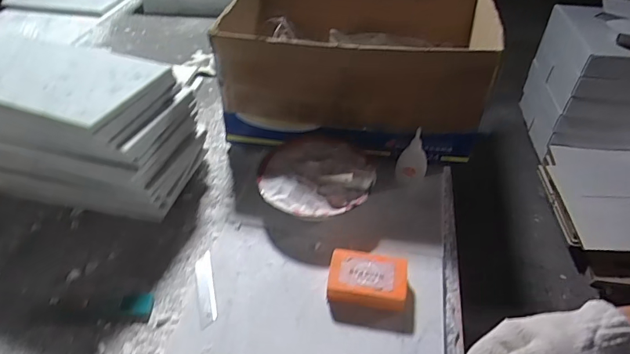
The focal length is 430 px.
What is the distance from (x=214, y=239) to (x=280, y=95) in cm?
23.5

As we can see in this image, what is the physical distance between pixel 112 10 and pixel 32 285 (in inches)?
36.76

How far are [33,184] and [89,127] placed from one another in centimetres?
23.2

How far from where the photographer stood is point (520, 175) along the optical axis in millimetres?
1767

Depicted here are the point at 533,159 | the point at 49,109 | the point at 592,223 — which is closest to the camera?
the point at 49,109

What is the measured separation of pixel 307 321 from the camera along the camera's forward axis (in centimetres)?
49.5

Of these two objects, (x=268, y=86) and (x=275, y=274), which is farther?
(x=268, y=86)

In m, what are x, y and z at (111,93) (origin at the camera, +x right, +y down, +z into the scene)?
(-0.251, -0.103, 0.524)

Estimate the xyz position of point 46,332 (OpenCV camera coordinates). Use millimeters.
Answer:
(-317, 183, 502)

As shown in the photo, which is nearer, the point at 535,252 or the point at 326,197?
the point at 326,197

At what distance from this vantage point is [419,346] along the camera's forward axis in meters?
0.483

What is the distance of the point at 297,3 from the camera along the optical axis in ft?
2.623

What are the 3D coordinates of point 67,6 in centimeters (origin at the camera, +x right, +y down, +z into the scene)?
(-68.2, -46.8, 117.2)

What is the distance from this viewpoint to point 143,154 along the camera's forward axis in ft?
1.761

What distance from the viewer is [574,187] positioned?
4.893 feet

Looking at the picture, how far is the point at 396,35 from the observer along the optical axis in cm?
85.4

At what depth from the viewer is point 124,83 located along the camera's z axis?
53.9cm

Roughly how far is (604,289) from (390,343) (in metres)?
1.323

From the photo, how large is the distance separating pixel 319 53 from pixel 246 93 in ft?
0.465

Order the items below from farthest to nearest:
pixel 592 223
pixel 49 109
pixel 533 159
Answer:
pixel 533 159 > pixel 592 223 > pixel 49 109

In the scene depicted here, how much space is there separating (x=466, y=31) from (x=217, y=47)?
55.0cm

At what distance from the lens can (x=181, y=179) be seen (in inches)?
25.31

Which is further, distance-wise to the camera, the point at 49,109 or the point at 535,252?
the point at 535,252
